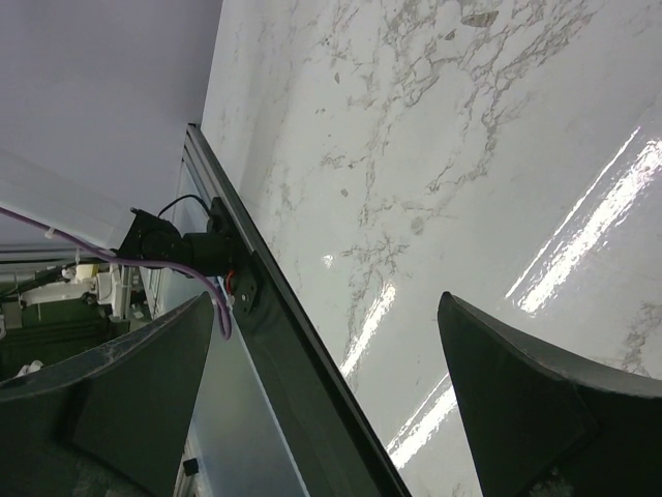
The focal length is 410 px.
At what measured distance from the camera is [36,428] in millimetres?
61

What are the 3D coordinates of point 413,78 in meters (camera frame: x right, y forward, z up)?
(0.060, 0.290, 0.123)

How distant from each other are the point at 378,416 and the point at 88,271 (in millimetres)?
1492

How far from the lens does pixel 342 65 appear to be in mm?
358

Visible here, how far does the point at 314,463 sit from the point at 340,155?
31.1 cm

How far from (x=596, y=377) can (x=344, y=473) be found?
1.161 feet

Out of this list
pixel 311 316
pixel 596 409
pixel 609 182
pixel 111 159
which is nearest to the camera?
pixel 596 409

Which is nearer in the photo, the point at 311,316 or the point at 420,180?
the point at 420,180

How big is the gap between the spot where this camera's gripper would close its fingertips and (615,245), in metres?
0.144

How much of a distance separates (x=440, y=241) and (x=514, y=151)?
75mm

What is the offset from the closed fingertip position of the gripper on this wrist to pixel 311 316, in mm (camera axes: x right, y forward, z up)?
(-16, 270, -48)

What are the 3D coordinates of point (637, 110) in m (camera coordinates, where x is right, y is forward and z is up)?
(0.139, 0.180, 0.063)

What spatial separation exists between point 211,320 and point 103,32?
0.639m

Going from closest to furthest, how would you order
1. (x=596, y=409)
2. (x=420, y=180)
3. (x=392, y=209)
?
(x=596, y=409), (x=420, y=180), (x=392, y=209)

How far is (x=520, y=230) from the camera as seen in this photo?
8.95 inches

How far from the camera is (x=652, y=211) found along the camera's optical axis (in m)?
0.177

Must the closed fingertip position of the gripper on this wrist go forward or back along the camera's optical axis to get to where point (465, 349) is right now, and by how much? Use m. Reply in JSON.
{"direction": "back", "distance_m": 0.027}

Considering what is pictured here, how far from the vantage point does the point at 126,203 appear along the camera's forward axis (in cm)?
79.3

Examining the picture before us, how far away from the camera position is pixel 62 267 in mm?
800

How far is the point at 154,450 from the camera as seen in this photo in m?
0.101

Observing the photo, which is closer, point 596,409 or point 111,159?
point 596,409

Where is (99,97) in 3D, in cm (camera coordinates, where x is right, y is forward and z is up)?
(-37.3, 65.2, 24.7)

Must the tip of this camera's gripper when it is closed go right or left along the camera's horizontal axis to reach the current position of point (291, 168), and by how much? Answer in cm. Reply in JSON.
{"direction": "left", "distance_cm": 3.9}

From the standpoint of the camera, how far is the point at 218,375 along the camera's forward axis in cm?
66.1

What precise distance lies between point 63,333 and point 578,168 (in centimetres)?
293.3

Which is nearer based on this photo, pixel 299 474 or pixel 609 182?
pixel 609 182

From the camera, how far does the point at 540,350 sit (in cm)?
9.2
